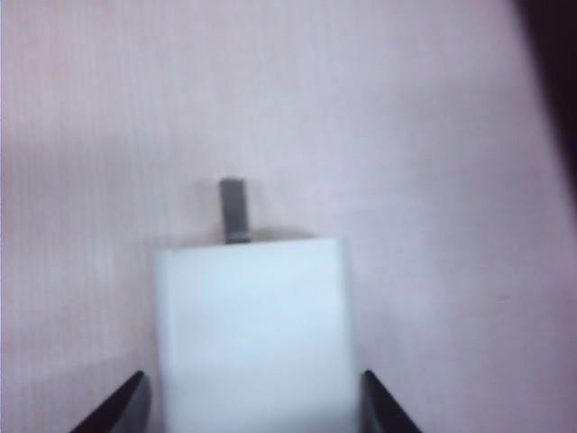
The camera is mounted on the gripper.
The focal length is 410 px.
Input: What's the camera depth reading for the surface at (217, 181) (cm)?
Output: 11.9
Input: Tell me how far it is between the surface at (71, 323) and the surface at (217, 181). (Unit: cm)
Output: 5.4
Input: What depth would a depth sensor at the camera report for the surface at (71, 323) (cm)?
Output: 11.0
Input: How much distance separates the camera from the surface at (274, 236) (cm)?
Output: 12.1
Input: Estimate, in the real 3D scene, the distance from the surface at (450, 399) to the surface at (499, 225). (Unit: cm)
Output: 5.6
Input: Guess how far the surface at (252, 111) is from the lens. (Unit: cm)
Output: 12.3
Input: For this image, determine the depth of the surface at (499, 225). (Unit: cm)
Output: 13.2
